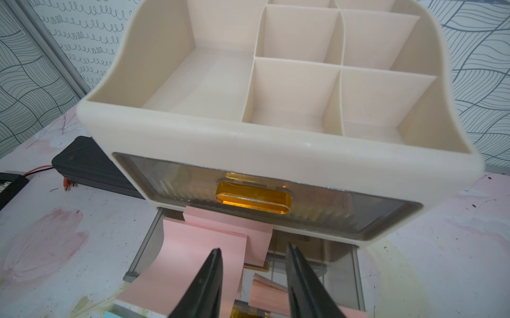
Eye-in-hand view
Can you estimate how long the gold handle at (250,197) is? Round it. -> A ruler laid along the gold handle at (250,197) would read about 5 centimetres.
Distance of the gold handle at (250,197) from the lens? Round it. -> In camera coordinates, the gold handle at (250,197) has a depth of 11 centimetres.
